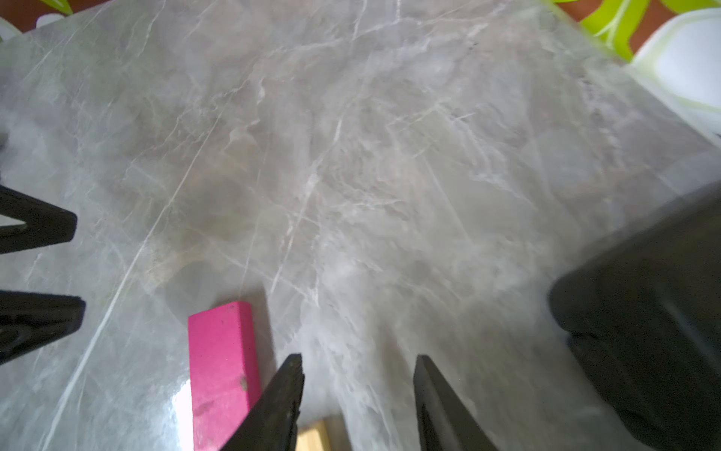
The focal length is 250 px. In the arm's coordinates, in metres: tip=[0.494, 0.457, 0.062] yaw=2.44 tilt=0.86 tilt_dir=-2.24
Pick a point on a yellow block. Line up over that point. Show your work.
Yellow block: at (314, 437)
Going straight down, the gripper lands at: (363, 360)
Error right in the image ~ -0.022 m
Error up in the image ~ -0.029 m
Image right, in the arm's axes = (cos(yaw), sin(yaw)) = (cos(2.44), sin(2.44)) = (-0.764, 0.645)
Image up, in the arm's axes = (-sin(yaw), cos(yaw)) = (-0.645, -0.764)
Move = error right * image right + error up * image up = -0.022 * (-0.764, 0.645) + (-0.029) * (-0.645, -0.764) = (0.036, 0.008) m
New position = tip + move = (0.494, 0.457) + (0.036, 0.008) = (0.530, 0.465) m
Length of the move = sqrt(0.036**2 + 0.008**2) = 0.037 m
Lined up to begin with (within 0.02 m)? 0.037 >= 0.02, so no
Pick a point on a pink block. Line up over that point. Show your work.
Pink block: at (221, 340)
Going straight down, the gripper lands at: (363, 360)
Error right in the image ~ -0.072 m
Error up in the image ~ 0.008 m
Image right, in the arm's axes = (cos(yaw), sin(yaw)) = (cos(2.44), sin(2.44)) = (-0.764, 0.645)
Image up, in the arm's axes = (-sin(yaw), cos(yaw)) = (-0.645, -0.764)
Move = error right * image right + error up * image up = -0.072 * (-0.764, 0.645) + 0.008 * (-0.645, -0.764) = (0.050, -0.053) m
New position = tip + move = (0.494, 0.457) + (0.050, -0.053) = (0.544, 0.404) m
Length of the move = sqrt(0.050**2 + (-0.053)**2) = 0.073 m
Lined up to begin with (within 0.02 m)? 0.073 >= 0.02, so no
